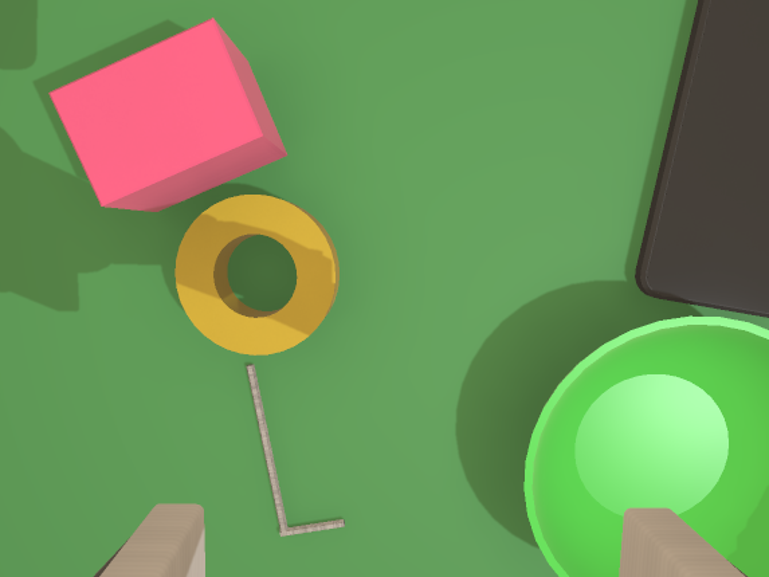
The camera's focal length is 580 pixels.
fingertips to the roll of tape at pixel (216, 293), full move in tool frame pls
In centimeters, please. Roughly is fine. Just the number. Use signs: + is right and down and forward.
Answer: -7, -4, 12
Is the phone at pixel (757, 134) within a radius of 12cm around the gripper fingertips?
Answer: no
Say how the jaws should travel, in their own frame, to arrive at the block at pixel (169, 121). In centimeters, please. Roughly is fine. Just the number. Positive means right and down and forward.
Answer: -7, -10, 9
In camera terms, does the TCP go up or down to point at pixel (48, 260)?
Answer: up
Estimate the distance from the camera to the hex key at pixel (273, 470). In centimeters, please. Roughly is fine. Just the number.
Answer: 25
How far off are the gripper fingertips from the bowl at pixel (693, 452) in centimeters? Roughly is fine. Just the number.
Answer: 18
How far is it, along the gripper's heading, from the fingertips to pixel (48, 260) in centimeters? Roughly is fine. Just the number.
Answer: 14
